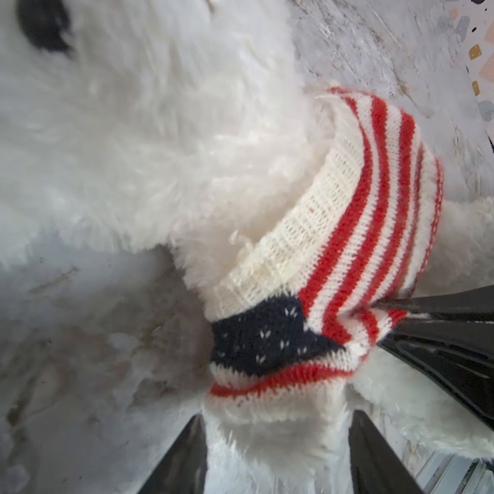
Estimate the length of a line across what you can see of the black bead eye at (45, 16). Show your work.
True span ≈ 1.1 cm
Edge pixels: (16, 17), (69, 16)
Span in pixels = √((69 − 16)² + (17 − 16)²) = 53 px
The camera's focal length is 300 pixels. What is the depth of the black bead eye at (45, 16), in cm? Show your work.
Distance = focal length × true span / span in pixels = 300 × 1.1 / 53 = 6.2 cm
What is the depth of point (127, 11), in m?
0.063
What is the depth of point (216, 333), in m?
0.110
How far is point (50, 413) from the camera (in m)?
0.116
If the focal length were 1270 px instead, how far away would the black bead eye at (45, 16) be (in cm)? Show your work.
Distance = focal length × true span / span in pixels = 1270 × 1.1 / 53 = 26.4 cm
